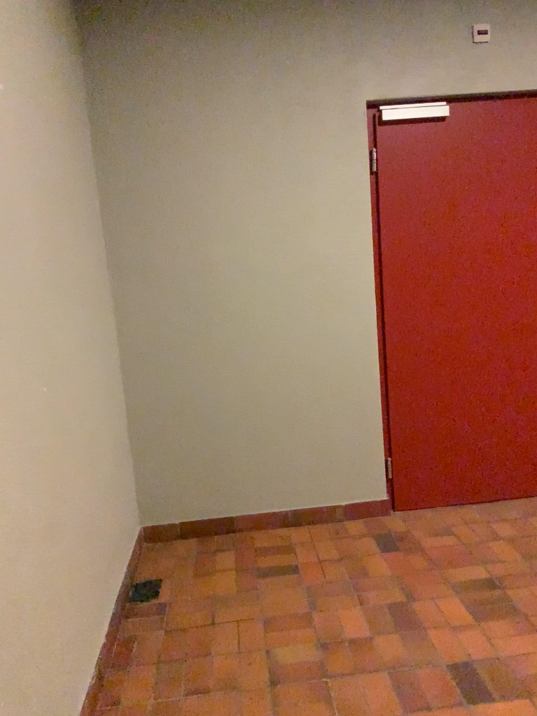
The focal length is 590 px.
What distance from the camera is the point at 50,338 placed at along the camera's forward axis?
1.89 m

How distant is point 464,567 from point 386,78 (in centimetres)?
237

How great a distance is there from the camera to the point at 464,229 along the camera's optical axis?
10.3ft

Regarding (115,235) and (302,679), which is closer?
(302,679)

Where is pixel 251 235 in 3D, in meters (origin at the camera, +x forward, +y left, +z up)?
(3.02, 0.08, 0.59)

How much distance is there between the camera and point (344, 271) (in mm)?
3080

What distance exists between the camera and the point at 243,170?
2975 mm

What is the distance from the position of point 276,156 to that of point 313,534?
6.40 feet

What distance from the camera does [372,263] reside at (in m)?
3.09

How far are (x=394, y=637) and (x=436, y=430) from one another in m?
1.32

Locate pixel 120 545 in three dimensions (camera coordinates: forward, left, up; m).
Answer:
(2.65, 0.66, -0.87)

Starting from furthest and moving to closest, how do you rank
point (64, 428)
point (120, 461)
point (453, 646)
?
point (120, 461) → point (453, 646) → point (64, 428)

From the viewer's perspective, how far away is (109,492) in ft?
8.25

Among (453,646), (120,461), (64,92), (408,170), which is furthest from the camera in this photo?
(408,170)

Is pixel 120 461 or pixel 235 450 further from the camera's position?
pixel 235 450

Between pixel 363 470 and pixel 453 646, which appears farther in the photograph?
pixel 363 470

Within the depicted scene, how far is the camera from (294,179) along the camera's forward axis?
9.84 ft

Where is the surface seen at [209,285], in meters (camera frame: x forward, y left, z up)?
(3.05, 0.29, 0.33)

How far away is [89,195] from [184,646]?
1949 mm

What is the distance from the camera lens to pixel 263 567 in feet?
9.23

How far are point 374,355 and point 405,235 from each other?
651 mm

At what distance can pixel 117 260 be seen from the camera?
299cm

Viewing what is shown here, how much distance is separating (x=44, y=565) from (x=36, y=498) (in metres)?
0.20
